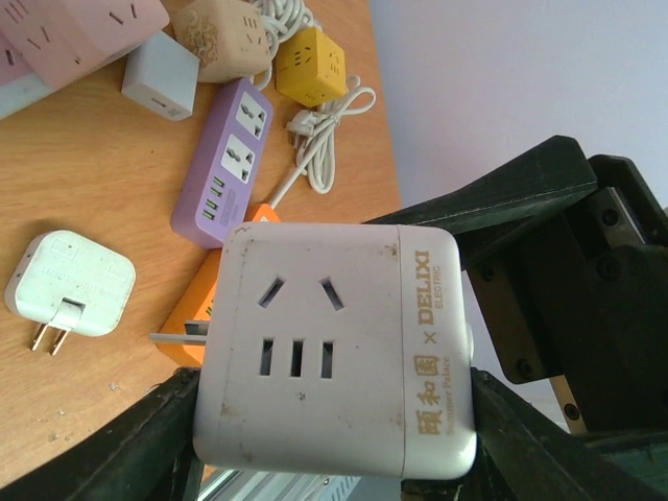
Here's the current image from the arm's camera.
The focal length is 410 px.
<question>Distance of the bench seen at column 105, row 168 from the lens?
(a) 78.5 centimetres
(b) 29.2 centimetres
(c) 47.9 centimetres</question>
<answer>(b)</answer>
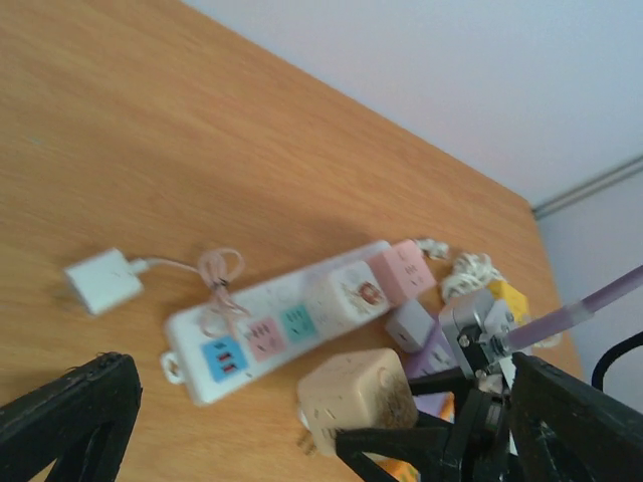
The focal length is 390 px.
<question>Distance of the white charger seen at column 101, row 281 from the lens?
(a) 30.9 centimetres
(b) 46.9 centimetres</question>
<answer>(a)</answer>
